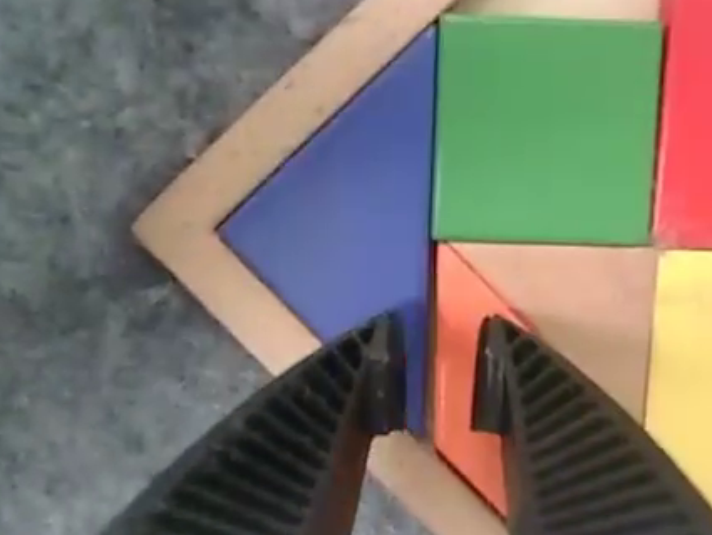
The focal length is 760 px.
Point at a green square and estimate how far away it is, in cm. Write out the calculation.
Location: (548, 126)
Edges: (543, 242), (550, 19)
Apparent size = √((550 - 543)² + (242 - 19)²) = 223 px
Actual size ≈ 3.6 cm
Depth = focal length · actual size / apparent size = 760 · 3.6 / 223 = 12.3 cm
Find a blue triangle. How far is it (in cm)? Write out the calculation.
Location: (356, 222)
Edges: (223, 224), (428, 229)
Apparent size = √((428 - 223)² + (229 - 224)²) = 205 px
Actual size ≈ 3.4 cm
Depth = focal length · actual size / apparent size = 760 · 3.4 / 205 = 12.6 cm
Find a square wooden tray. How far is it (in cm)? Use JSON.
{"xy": [299, 103], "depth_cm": 12.3}
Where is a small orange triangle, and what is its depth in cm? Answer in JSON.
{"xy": [464, 379], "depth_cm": 12.9}
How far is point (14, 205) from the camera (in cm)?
12.8
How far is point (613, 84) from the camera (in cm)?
12.3
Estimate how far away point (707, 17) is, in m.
0.121
